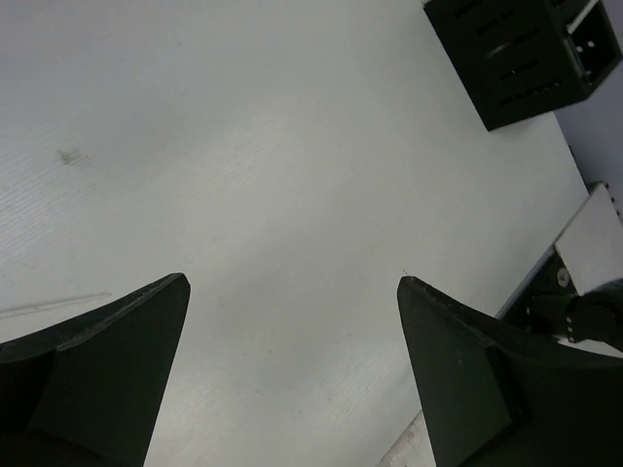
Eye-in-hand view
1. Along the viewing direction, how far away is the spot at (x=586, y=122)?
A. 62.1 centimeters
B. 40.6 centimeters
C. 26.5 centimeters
A
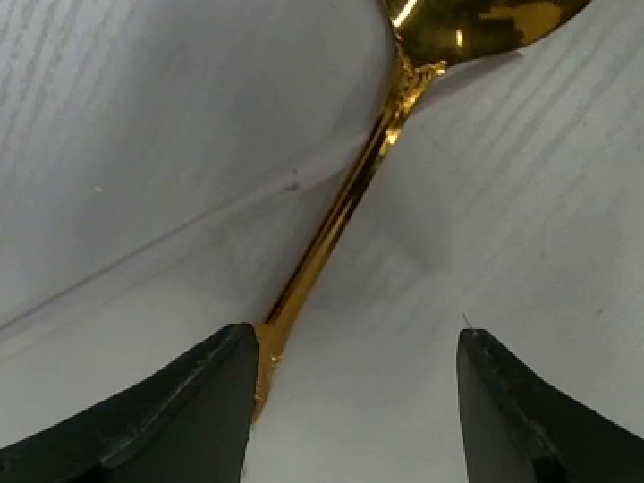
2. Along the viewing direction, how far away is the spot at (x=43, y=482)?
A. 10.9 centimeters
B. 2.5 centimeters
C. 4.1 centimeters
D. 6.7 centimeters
D
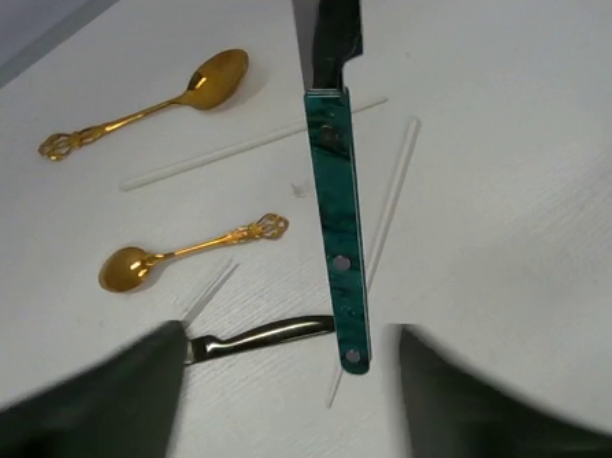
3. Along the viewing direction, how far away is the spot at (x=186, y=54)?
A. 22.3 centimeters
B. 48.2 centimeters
B
